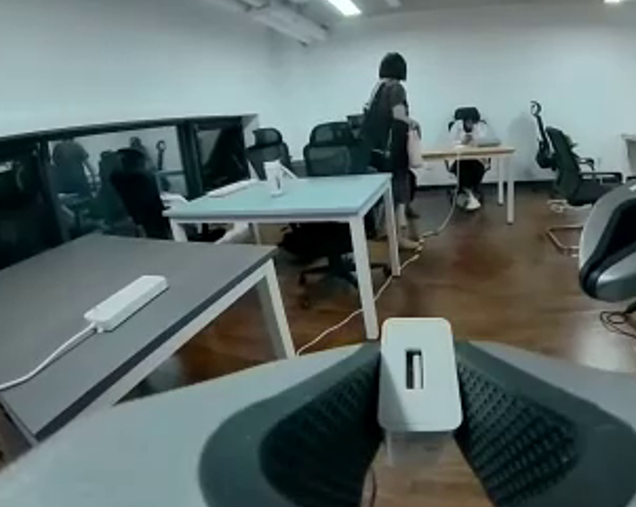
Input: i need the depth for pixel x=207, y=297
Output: 0.79 m
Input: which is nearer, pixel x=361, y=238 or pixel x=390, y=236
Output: pixel x=361, y=238
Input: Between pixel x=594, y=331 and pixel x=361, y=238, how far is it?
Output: 1.29 m
